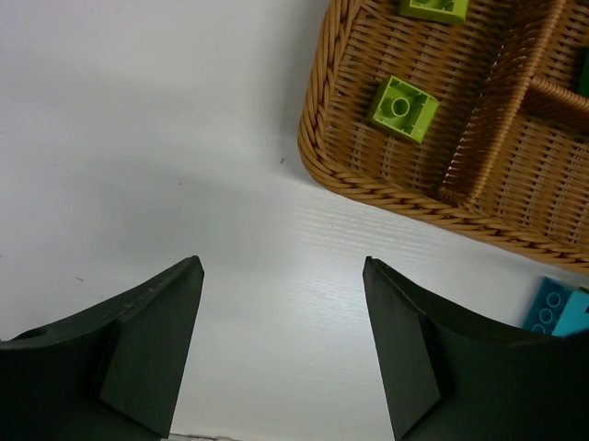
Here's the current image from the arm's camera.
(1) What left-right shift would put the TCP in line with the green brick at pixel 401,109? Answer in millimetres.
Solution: right 81
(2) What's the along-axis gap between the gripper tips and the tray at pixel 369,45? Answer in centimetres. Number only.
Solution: 18.2
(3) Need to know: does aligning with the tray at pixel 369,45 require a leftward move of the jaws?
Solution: nope
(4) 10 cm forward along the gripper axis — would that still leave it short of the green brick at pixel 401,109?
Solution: yep
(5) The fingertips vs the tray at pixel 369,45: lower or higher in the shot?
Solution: lower
